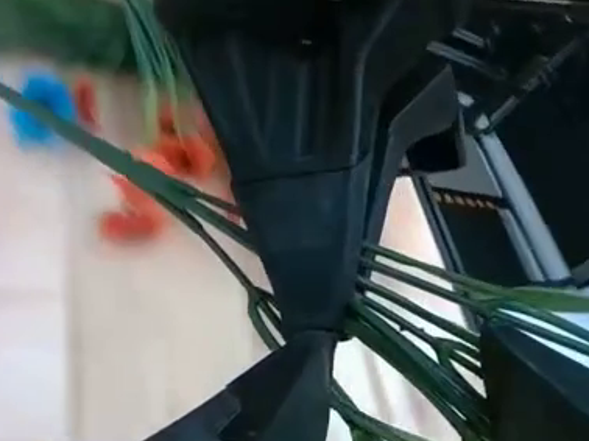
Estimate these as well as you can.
the blue sprig at x=45, y=89 lateral offset from the gripper axis: 17.7 cm to the left.
wrist-cam vertical offset from the gripper's centerline to the blue sprig at x=45, y=89: 5.0 cm up.
forward reach from the fingertips to the blue sprig at x=45, y=89: 18.4 cm.
